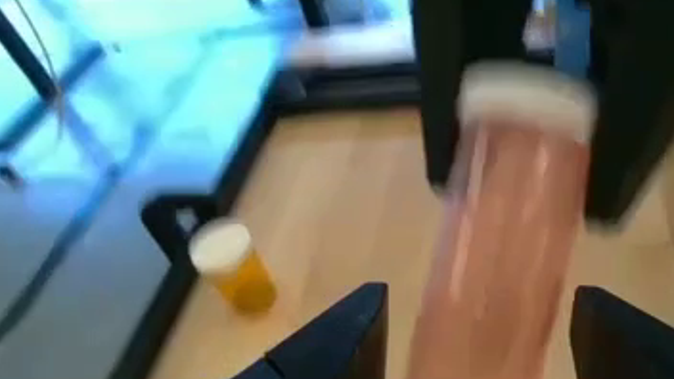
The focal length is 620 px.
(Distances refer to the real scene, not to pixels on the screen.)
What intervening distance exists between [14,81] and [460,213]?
334.3cm

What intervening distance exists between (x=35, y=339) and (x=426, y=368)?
1864 millimetres

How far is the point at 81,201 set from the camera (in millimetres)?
2179

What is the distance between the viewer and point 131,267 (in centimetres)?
185.3

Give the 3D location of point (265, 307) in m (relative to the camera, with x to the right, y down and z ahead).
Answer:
(-0.054, 0.092, 0.494)

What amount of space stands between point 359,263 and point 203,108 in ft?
6.617

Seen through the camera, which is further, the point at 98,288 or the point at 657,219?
the point at 98,288

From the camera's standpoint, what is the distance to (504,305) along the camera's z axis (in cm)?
9.8

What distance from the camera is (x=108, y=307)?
5.731 feet

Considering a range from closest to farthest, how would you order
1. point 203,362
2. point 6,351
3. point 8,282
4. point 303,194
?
1. point 203,362
2. point 303,194
3. point 6,351
4. point 8,282

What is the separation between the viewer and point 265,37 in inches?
107.56

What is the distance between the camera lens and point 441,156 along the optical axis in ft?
0.371

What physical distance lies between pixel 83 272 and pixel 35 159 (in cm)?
78.7

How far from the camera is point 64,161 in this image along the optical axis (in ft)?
7.909

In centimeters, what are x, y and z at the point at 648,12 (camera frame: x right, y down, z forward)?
(5.0, -2.9, 9.5)

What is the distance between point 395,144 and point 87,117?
228.3 centimetres

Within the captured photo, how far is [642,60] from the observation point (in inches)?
3.78

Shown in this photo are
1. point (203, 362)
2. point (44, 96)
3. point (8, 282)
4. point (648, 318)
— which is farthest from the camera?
point (44, 96)

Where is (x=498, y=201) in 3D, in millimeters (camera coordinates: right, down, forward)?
(27, 2, 99)

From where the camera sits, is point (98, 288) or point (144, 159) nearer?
point (98, 288)

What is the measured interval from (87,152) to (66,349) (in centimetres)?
95.1

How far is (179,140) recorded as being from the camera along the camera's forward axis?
90.82 inches

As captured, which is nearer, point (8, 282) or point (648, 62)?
point (648, 62)
